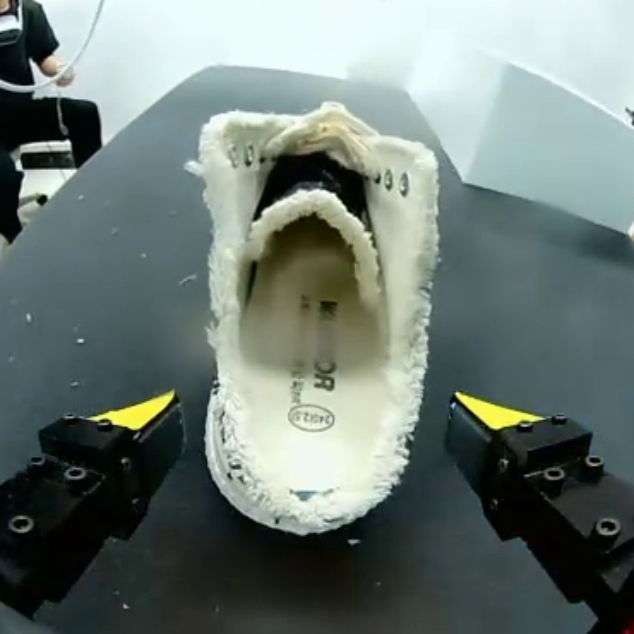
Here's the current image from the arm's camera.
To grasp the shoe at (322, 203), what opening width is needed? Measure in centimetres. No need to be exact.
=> 7
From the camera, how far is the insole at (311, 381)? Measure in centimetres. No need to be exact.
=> 14
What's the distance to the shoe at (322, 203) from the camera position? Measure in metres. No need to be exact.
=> 0.13
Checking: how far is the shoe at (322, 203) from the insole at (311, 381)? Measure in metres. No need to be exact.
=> 0.07
